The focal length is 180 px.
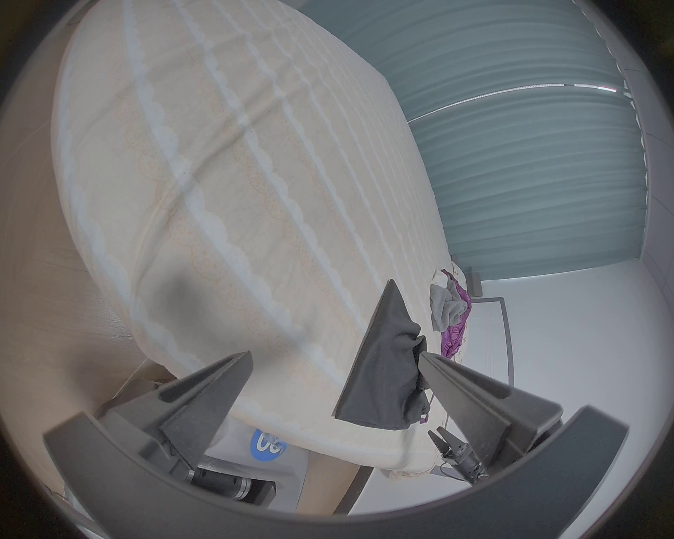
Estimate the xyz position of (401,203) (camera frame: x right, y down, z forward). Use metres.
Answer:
(0.168, -0.172, 0.441)

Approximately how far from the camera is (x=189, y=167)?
97 millimetres

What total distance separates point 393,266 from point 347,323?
0.574 feet

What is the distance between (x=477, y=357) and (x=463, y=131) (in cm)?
172.2

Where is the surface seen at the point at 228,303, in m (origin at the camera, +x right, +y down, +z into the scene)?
(-0.077, 0.024, 0.117)

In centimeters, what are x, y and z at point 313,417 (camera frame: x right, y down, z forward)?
(-2.4, 15.6, 16.1)

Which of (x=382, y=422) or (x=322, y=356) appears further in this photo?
(x=382, y=422)

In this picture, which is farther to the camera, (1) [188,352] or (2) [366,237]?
(2) [366,237]

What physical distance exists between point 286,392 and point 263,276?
0.106 metres

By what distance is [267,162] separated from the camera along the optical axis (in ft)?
0.496

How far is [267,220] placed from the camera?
14.8cm

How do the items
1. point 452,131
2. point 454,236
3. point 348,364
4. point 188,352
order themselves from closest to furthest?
point 188,352 → point 348,364 → point 452,131 → point 454,236

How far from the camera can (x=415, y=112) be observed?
105.2 cm

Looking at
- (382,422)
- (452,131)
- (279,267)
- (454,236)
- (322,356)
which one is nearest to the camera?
(279,267)

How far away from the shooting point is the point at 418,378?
1.159 ft

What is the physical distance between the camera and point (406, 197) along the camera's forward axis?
0.498m

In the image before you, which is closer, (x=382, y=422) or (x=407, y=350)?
(x=382, y=422)

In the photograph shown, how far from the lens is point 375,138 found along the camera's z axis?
0.376 meters

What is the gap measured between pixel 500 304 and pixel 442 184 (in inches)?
46.86

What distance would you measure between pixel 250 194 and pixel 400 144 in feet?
2.281

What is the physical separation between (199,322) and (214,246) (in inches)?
2.08

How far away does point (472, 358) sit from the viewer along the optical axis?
1.100 metres

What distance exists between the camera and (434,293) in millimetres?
575
